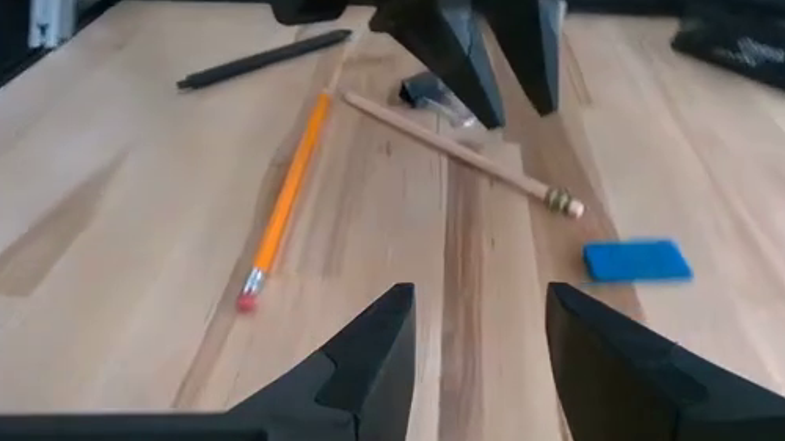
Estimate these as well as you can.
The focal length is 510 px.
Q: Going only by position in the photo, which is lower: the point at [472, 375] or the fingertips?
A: the point at [472, 375]
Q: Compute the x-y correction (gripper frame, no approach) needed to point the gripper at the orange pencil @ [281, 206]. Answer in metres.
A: left 0.092; down 0.033
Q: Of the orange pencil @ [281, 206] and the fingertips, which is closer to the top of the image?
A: the orange pencil @ [281, 206]
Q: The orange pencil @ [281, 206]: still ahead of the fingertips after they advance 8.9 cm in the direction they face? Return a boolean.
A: true
